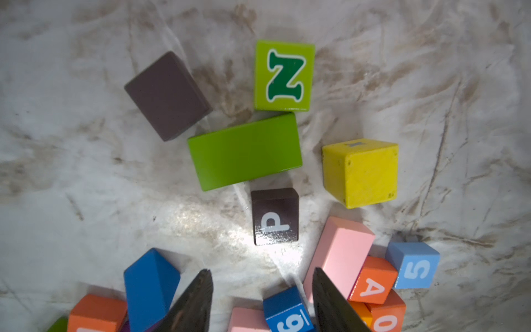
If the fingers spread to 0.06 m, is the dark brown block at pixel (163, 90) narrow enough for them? Yes
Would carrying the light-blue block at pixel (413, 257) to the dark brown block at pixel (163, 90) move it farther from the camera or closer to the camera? closer
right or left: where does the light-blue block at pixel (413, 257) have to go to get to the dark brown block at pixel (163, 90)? left
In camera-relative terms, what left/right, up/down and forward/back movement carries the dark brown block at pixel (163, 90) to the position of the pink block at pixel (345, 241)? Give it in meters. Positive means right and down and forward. [+0.104, +0.080, +0.034]
